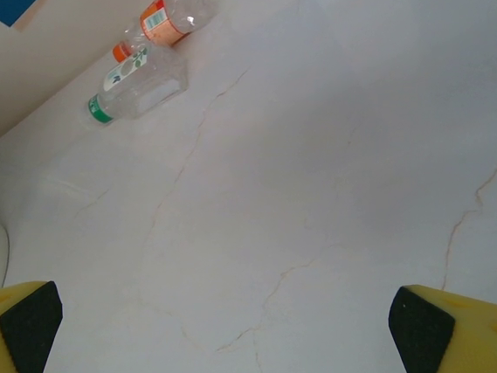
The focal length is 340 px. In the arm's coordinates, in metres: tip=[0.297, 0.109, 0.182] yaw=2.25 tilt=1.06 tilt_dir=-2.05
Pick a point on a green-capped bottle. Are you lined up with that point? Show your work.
Green-capped bottle: at (137, 86)
Spot straight below the gripper: (376, 327)
Error right in the picture ≈ -0.214 m
Error up in the picture ≈ 0.270 m
Picture right, in the arm's axes = (cos(yaw), sin(yaw)) = (cos(2.25), sin(2.25)) = (-0.628, 0.778)
Picture up, in the arm's axes = (-sin(yaw), cos(yaw)) = (-0.778, -0.628)
Move = error right * picture right + error up * picture up = -0.214 * (-0.628, 0.778) + 0.270 * (-0.778, -0.628) = (-0.076, -0.336) m
New position = tip + move = (0.297, 0.109) + (-0.076, -0.336) = (0.221, -0.227) m
Distance to move = sqrt((-0.076)^2 + (-0.336)^2) = 0.344 m
Lined up (within 0.02 m)? 0.344 >= 0.02, so no
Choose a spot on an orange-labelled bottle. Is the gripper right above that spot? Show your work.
Orange-labelled bottle: at (168, 16)
Spot straight below the gripper: (376, 327)
Error right in the picture ≈ -0.167 m
Error up in the picture ≈ 0.353 m
Picture right, in the arm's axes = (cos(yaw), sin(yaw)) = (cos(2.25), sin(2.25)) = (-0.628, 0.778)
Picture up, in the arm's axes = (-sin(yaw), cos(yaw)) = (-0.778, -0.628)
Move = error right * picture right + error up * picture up = -0.167 * (-0.628, 0.778) + 0.353 * (-0.778, -0.628) = (-0.170, -0.352) m
New position = tip + move = (0.297, 0.109) + (-0.170, -0.352) = (0.127, -0.243) m
Distance to move = sqrt((-0.170)^2 + (-0.352)^2) = 0.391 m
Lined up (within 0.02 m)? 0.391 >= 0.02, so no
